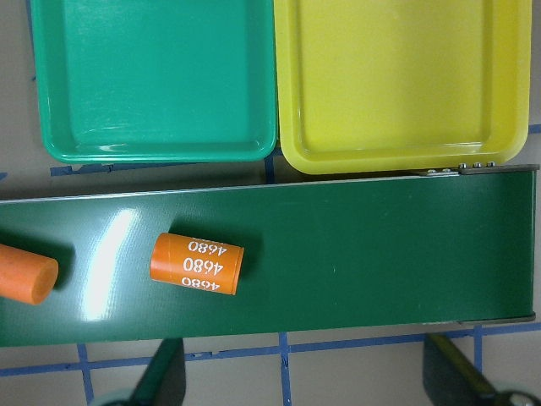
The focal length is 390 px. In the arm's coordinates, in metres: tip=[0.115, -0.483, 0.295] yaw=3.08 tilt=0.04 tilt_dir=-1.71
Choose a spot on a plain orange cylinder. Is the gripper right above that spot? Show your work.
Plain orange cylinder: at (29, 274)
Where the gripper would land: (284, 244)
Offset right in the picture: about -0.242 m
Offset up in the picture: about -0.019 m
Picture right, in the arm's axes = (cos(yaw), sin(yaw)) = (cos(3.08), sin(3.08)) = (-0.998, 0.062)
Picture up, in the arm's axes = (-sin(yaw), cos(yaw)) = (-0.062, -0.998)
Move = offset right * picture right + offset up * picture up = -0.242 * (-0.998, 0.062) + (-0.019) * (-0.062, -0.998) = (0.243, 0.004) m
New position = tip + move = (0.115, -0.483) + (0.243, 0.004) = (0.358, -0.479) m
Length of the move = sqrt(0.243^2 + 0.004^2) = 0.243 m
Lined up (within 0.02 m)? 0.243 >= 0.02, so no
